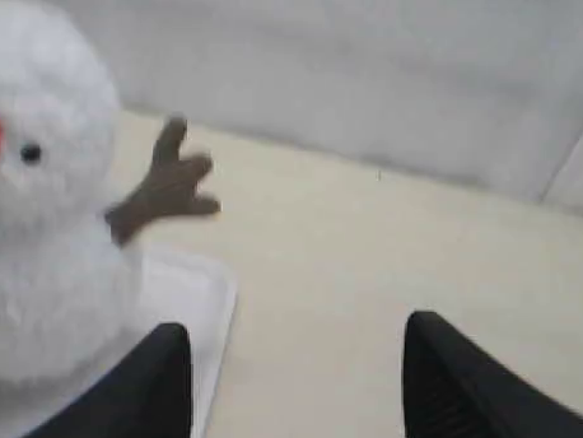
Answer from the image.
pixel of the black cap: Not found.
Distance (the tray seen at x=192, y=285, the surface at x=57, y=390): 5 inches.
